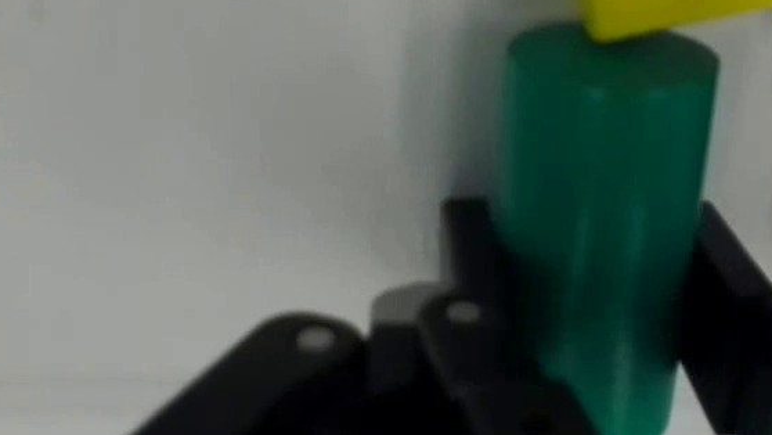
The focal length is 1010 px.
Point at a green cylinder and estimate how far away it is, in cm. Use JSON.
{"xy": [608, 112], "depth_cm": 13.5}
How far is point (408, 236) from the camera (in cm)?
17.1
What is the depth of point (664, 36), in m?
0.146
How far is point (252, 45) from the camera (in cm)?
15.3
